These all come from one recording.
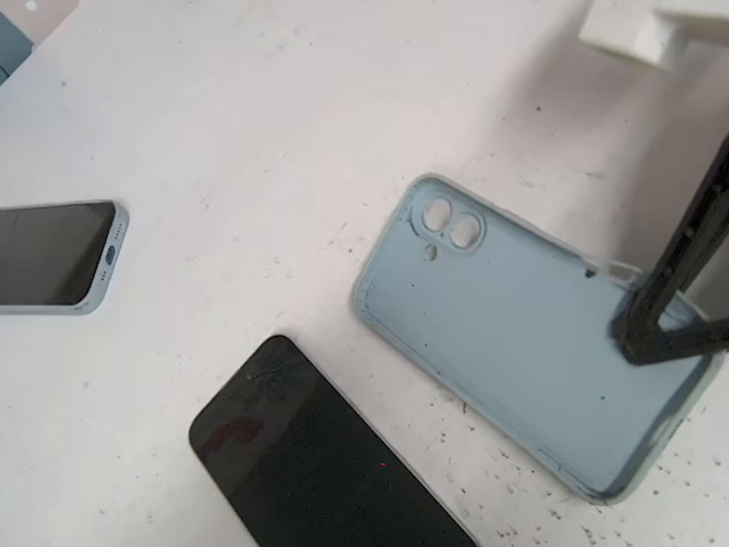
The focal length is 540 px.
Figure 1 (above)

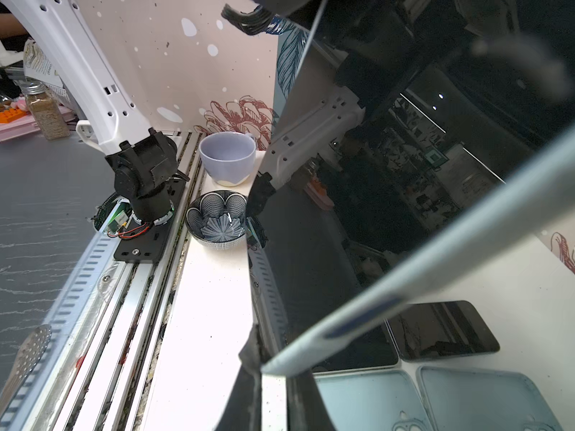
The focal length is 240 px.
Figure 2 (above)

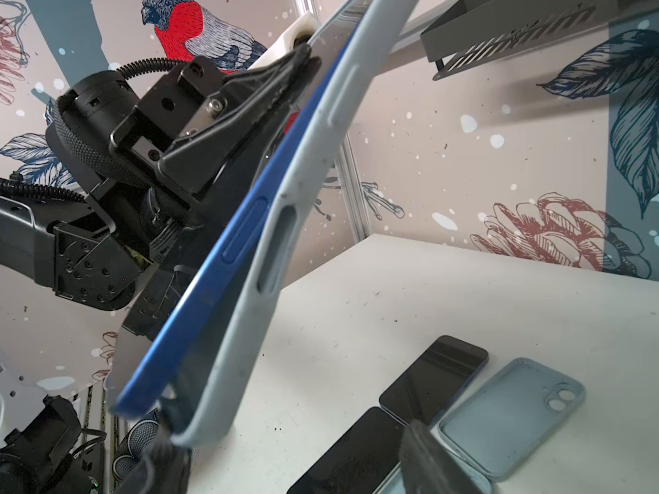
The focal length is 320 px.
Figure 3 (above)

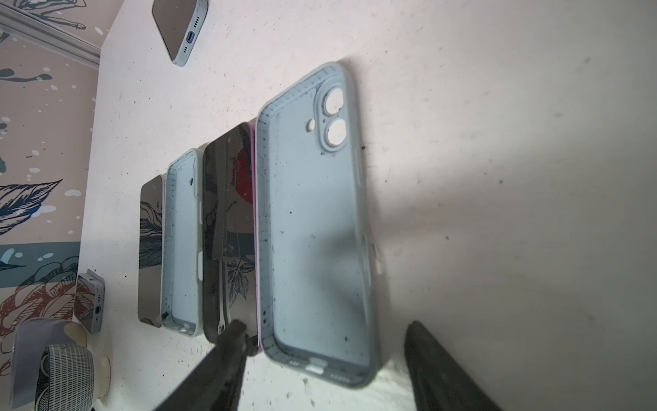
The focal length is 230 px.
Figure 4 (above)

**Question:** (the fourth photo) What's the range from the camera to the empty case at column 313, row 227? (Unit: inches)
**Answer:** Approx. 5.3 inches.

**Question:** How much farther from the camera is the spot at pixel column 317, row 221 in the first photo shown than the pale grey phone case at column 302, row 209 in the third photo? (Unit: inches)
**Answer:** 9.0 inches.

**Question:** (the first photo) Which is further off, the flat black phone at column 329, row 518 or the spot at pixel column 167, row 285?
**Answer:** The spot at pixel column 167, row 285.

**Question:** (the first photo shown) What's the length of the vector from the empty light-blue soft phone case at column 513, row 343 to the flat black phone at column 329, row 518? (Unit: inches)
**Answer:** Approx. 4.2 inches.

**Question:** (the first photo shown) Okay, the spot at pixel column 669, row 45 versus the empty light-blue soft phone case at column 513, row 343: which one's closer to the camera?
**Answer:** The spot at pixel column 669, row 45.

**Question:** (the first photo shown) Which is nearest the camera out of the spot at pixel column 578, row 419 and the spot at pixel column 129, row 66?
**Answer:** The spot at pixel column 578, row 419.

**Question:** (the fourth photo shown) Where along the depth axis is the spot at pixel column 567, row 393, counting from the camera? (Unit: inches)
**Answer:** Approx. 2.8 inches.

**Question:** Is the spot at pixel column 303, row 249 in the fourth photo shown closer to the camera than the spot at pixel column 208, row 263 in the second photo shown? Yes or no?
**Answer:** Yes.

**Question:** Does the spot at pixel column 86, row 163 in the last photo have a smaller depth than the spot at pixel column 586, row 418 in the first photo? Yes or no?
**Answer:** No.

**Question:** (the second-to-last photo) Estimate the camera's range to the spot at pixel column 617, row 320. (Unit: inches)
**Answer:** Approx. 17.7 inches.

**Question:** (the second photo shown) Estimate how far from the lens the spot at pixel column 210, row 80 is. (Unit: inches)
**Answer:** Approx. 23.4 inches.

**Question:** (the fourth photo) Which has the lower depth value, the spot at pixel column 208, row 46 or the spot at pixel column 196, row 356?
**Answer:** The spot at pixel column 196, row 356.

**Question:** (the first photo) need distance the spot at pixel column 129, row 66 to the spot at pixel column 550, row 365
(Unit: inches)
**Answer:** Approx. 15.5 inches.

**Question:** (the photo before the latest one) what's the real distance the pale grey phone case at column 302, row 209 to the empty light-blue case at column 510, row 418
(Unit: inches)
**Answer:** Approx. 15.4 inches.

